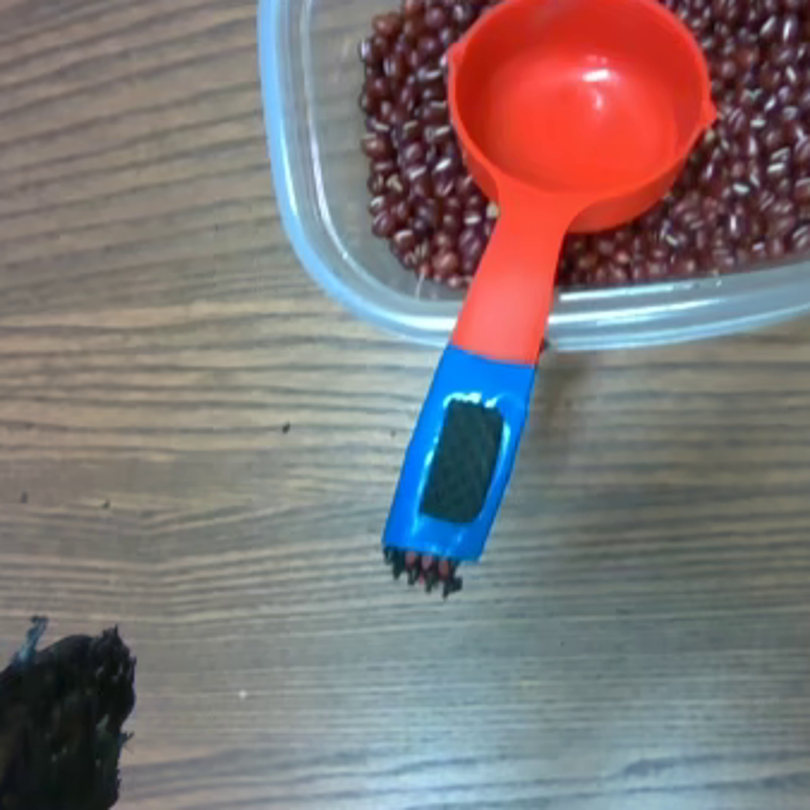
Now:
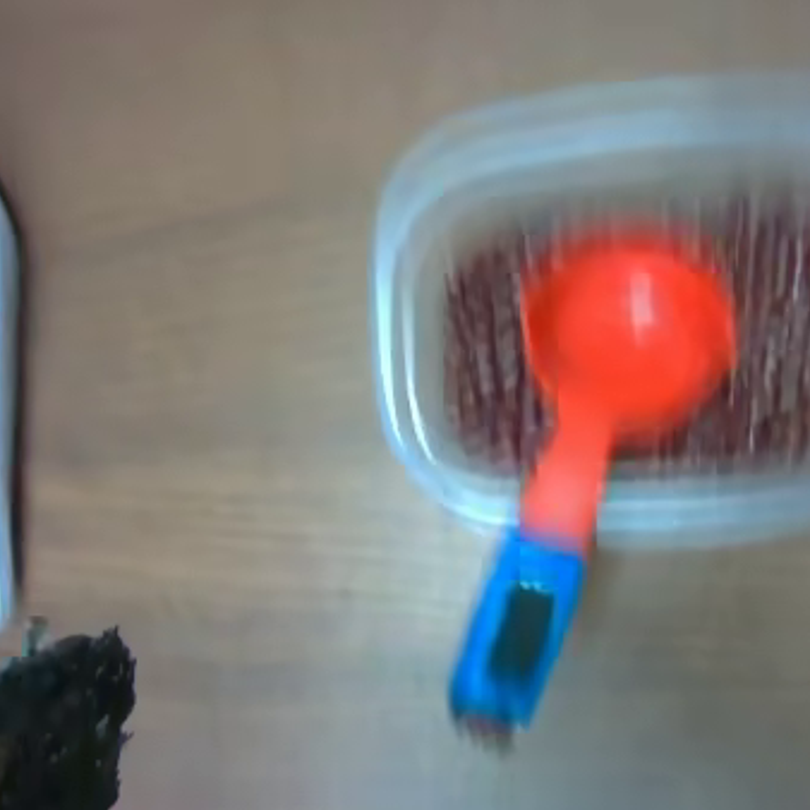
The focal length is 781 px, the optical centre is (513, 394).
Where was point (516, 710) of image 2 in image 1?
[461, 541]
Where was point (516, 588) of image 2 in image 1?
[454, 402]
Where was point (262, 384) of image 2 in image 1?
[159, 198]
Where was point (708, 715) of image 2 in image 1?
[688, 531]
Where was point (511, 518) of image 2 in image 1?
[447, 326]
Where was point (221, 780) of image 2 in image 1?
[177, 631]
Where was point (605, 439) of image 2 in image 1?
[557, 233]
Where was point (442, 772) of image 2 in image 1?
[407, 608]
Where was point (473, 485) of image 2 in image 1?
[399, 289]
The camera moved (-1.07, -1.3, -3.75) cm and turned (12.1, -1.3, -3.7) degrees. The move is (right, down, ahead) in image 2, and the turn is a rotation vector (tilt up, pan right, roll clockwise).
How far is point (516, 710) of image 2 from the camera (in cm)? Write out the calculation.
In image 1: (461, 541)
Lens distortion: small
Without the rotation = (461, 541) rotated by (-12.1, 1.3, 3.7) degrees = (460, 718)
Parallax in x = 460 − 516 = -56 px
Pixels from centre = 460 − 513 = -53 px
Depth = (focal length × move right − pixels from centre × move ahead) ÷ parallax = (781 × (-1.07) − (-53) × (-3.75)) ÷ (-56) = (-835.67 − 198.75) ÷ (-56) = -1034.42 ÷ (-56) = 18.5 cm
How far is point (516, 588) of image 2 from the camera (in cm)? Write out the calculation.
In image 1: (454, 402)
Lens distortion: small
Without the rotation = (454, 402) rotated by (-12.1, 1.3, 3.7) degrees = (465, 566)
Parallax in x = 465 − 516 = -51 px
Pixels from centre = 465 − 513 = -48 px
Depth = (focal length × move right − pixels from centre × move ahead) ÷ parallax = (781 × (-1.07) − (-48) × (-3.75)) ÷ (-51) = (-835.67 − 180) ÷ (-51) = -1015.67 ÷ (-51) = 19.9 cm
